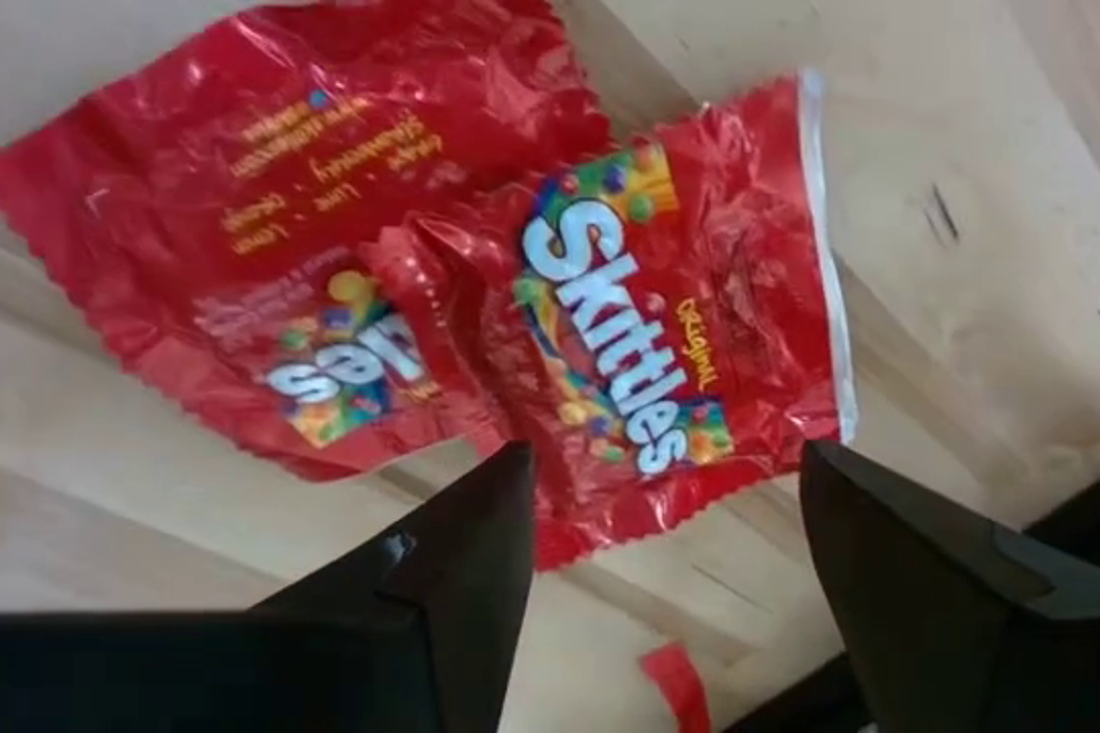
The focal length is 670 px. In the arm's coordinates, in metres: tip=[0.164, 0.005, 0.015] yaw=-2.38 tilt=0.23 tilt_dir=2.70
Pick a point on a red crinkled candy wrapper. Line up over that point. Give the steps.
Red crinkled candy wrapper: pixel (616, 296)
Spot straight below the gripper: (676, 414)
Error right in the image ≈ -0.011 m
Error up in the image ≈ 0.024 m
Image right, in the arm's axes = (cos(yaw), sin(yaw)) = (cos(-2.38), sin(-2.38)) = (-0.724, -0.690)
Image up, in the arm's axes = (-sin(yaw), cos(yaw)) = (0.690, -0.724)
Move = error right × image right + error up × image up = -0.011 × (-0.724, -0.690) + 0.024 × (0.690, -0.724) = (0.025, -0.010) m
Target = tip + move = (0.164, 0.005) + (0.025, -0.010) = (0.189, -0.005) m
Distance to move = √(0.025² + (-0.010)²) = 0.027 m
Lined up before the move (within 0.02 m)? 0.027 ≥ 0.02, so no
